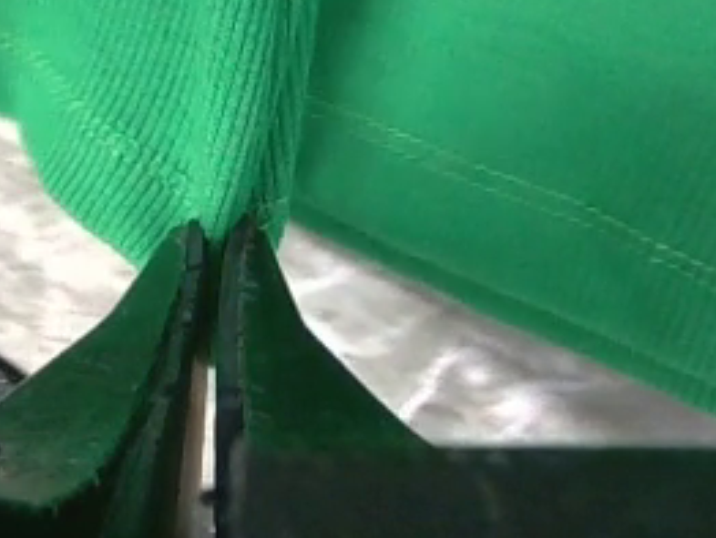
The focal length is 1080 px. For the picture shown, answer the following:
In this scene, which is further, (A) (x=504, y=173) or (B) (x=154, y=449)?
(A) (x=504, y=173)

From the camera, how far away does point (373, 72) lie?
5.66 inches

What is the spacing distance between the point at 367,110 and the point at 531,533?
0.384ft

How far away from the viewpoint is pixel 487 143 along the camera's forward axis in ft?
0.47

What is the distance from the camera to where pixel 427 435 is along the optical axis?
7.04 inches

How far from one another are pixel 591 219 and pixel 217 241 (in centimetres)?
4.9

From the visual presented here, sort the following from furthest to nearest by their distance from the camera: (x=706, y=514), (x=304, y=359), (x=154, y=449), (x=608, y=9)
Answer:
(x=608, y=9) → (x=304, y=359) → (x=154, y=449) → (x=706, y=514)

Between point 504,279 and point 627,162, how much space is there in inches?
0.97

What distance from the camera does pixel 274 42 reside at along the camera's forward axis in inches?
5.50

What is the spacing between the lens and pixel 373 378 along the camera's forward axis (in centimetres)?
17.7

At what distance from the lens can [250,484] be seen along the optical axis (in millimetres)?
34

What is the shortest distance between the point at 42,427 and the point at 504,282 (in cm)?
8.4

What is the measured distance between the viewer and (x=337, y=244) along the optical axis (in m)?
0.17

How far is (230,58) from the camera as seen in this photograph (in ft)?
0.46

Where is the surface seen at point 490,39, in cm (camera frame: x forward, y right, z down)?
(13.5, 1.7, -2.9)

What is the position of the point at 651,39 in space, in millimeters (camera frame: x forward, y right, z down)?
(127, 34, -27)

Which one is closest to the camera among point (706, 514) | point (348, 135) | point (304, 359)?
point (706, 514)

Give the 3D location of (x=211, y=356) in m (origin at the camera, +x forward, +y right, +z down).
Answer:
(0.103, -0.014, 0.008)

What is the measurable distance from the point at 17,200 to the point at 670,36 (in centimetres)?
11.6

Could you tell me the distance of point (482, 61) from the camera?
137 millimetres

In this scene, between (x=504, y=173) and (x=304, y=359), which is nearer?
(x=304, y=359)

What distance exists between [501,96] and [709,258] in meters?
0.03
